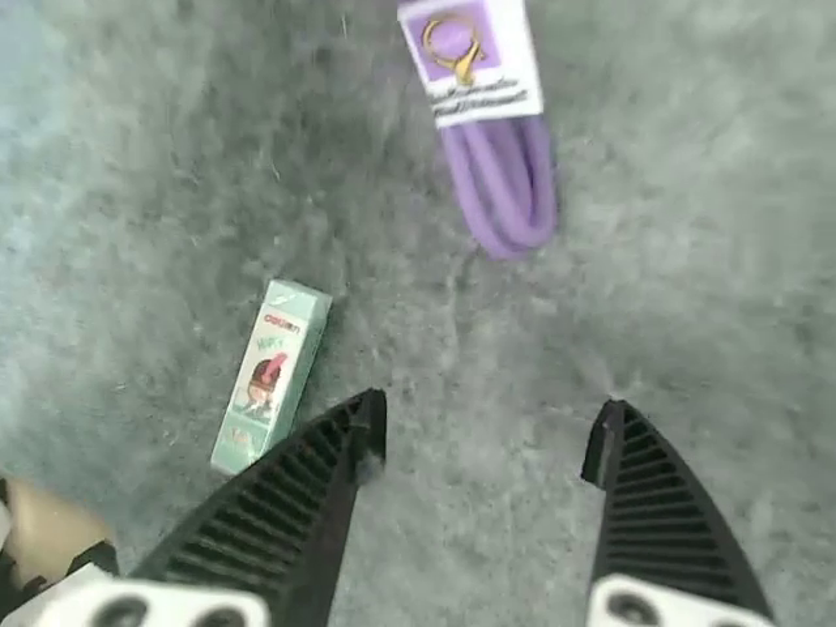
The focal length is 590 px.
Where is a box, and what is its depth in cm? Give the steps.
Pixel: (291, 319)
Endpoints: (239, 370), (302, 391)
Apparent size = sqrt((302 - 239)^2 + (391 - 370)^2) = 66 px
Real size: about 2.0 cm
Depth = focal length * real size / apparent size = 590 * 2.0 / 66 = 17.9 cm
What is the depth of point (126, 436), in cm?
19.8
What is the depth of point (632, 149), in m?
0.178
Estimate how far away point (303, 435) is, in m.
0.116
